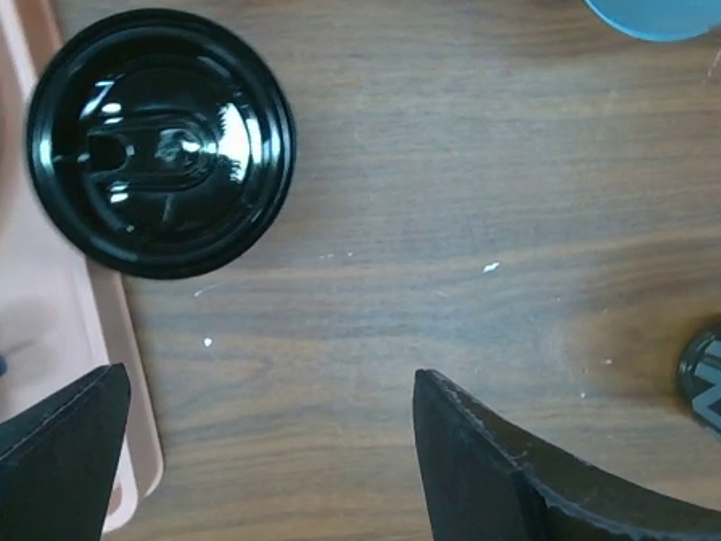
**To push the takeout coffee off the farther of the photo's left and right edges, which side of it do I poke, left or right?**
Left

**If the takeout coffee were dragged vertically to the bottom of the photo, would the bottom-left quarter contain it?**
Yes

